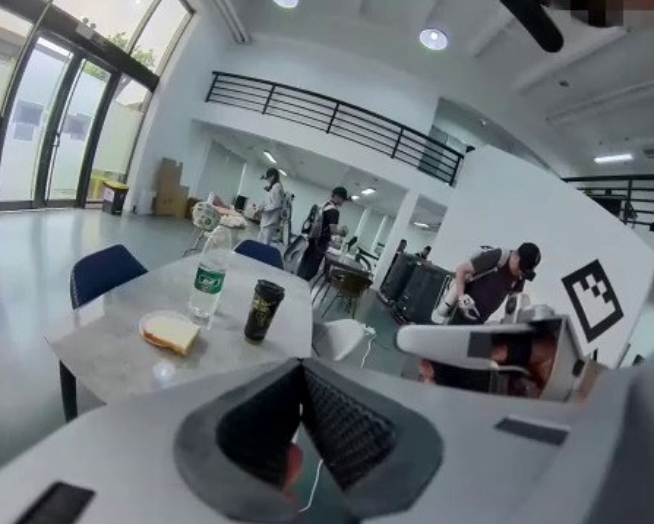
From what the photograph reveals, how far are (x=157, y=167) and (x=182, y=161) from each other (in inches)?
33.16

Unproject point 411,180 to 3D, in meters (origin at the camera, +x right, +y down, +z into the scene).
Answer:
(1.825, -1.693, 4.428)

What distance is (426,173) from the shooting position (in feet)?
14.943

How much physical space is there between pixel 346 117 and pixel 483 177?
299.2cm

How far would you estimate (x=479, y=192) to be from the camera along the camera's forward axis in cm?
362.0

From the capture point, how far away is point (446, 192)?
14.671 feet

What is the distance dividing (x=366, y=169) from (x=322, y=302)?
2.867 meters

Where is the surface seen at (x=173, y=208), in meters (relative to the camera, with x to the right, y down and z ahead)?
(-3.520, -1.222, 4.270)

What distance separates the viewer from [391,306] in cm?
417.4

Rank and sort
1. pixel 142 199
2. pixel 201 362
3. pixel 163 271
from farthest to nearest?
pixel 142 199 → pixel 163 271 → pixel 201 362

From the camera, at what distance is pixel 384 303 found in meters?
4.440

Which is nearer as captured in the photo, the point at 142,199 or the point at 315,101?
the point at 142,199

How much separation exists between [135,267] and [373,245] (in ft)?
22.220

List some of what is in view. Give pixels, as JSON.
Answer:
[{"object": "clear plastic bottle", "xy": [209, 286]}]

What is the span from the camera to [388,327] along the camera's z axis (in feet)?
10.964

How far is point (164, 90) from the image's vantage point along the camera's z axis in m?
2.793

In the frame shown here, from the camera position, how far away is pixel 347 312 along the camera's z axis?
3.289m

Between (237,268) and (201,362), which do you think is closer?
(201,362)
